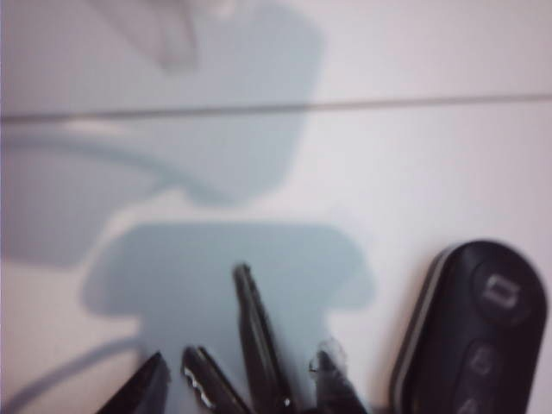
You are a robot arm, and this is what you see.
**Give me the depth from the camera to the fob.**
Somewhere near 4.3 inches.

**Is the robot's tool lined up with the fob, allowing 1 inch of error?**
No

